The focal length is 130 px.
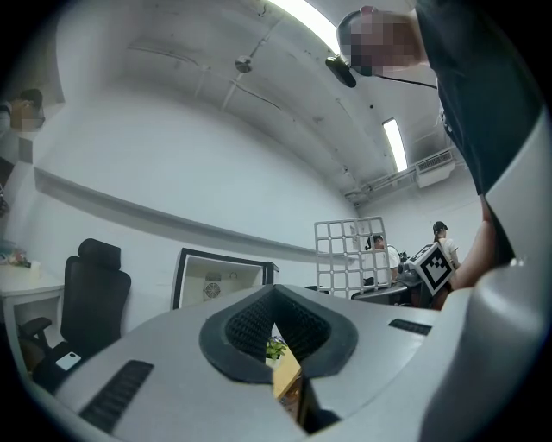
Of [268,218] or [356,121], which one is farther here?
[356,121]

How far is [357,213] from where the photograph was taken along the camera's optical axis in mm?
3197

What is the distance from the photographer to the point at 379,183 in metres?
2.496

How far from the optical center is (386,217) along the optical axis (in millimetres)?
2621

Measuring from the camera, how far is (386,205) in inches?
106.34

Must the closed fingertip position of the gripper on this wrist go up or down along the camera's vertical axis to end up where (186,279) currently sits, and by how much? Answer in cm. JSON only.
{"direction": "down", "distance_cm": 23.5}

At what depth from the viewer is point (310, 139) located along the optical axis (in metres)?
1.855

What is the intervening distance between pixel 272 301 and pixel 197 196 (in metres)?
1.101

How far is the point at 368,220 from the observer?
0.777 ft

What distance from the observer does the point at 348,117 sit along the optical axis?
5.114 feet

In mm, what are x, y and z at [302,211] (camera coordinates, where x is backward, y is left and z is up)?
(-1704, -361, 116)

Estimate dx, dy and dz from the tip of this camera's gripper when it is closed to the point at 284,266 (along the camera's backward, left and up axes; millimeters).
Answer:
(-1280, -92, -453)

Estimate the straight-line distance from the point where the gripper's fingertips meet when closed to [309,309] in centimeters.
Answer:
4.5

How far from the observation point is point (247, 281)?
2.338 feet

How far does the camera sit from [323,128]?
5.847ft

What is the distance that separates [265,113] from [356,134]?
1545mm

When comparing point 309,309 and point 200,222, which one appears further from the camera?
point 200,222

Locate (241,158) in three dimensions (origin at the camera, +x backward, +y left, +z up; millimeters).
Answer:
(-1356, 382, 700)

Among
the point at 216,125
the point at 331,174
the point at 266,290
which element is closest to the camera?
the point at 266,290

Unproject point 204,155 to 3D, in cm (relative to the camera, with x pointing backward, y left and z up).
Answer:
(-109.3, 67.8, 62.7)

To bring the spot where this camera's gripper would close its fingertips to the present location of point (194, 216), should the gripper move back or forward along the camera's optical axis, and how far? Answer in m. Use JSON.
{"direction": "forward", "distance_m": 0.793}

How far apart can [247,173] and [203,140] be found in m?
0.586

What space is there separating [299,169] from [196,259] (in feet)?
6.487

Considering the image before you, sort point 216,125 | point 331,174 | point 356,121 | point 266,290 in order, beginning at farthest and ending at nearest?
point 331,174, point 356,121, point 216,125, point 266,290

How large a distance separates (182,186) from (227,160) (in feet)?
1.812

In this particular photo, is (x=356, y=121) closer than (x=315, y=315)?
No

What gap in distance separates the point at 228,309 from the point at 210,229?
108.4 cm
